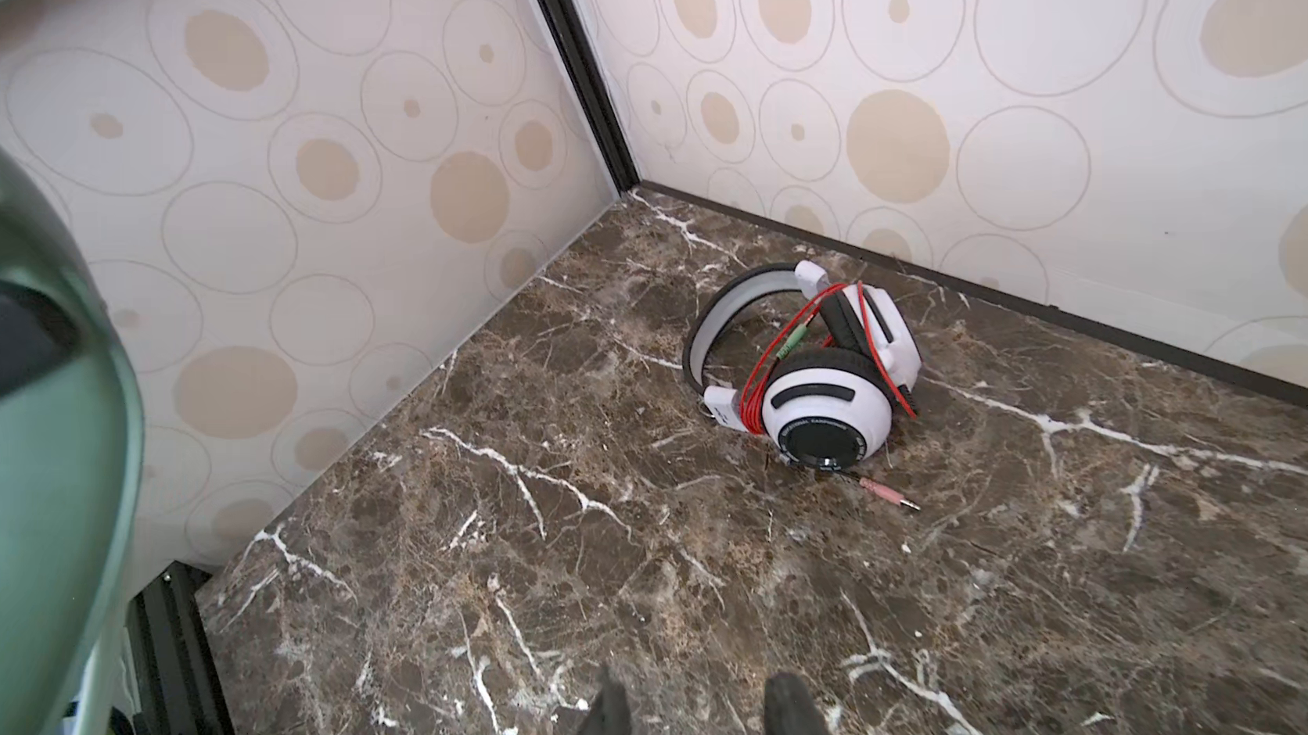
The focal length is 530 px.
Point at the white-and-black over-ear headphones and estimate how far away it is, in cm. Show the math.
Position in the image: (819, 400)
Edge pixels: (768, 436), (850, 284)
Size in the image = √((850 − 768)² + (436 − 284)²) = 173 px
Actual size ≈ 13.2 cm
Distance from the camera = focal length × actual size / size in the image = 530 × 13.2 / 173 = 40.4 cm
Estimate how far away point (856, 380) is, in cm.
37.4
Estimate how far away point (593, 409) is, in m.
0.55
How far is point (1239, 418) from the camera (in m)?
0.38
